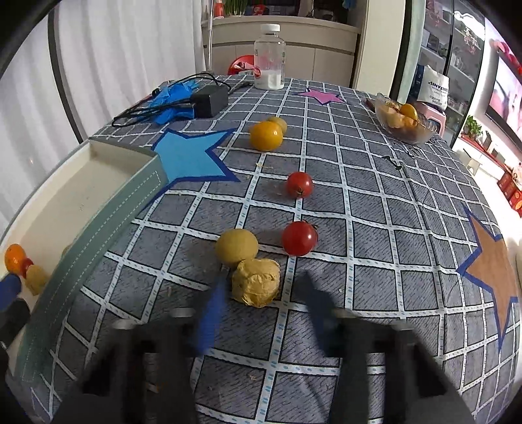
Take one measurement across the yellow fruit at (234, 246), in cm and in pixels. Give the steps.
Actual size ≈ 2.6 cm
Edges: (216, 254), (256, 237)
Size in pixels = √((256 − 216)² + (254 − 237)²) = 43 px
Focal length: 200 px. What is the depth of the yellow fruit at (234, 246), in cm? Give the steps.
Depth = focal length × actual size / size in pixels = 200 × 2.6 / 43 = 12.1 cm
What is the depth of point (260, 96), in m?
0.339
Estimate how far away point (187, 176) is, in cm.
18.8
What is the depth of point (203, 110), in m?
0.265
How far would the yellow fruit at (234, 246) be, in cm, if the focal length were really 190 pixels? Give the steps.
Depth = focal length × actual size / size in pixels = 190 × 2.6 / 43 = 11.5 cm
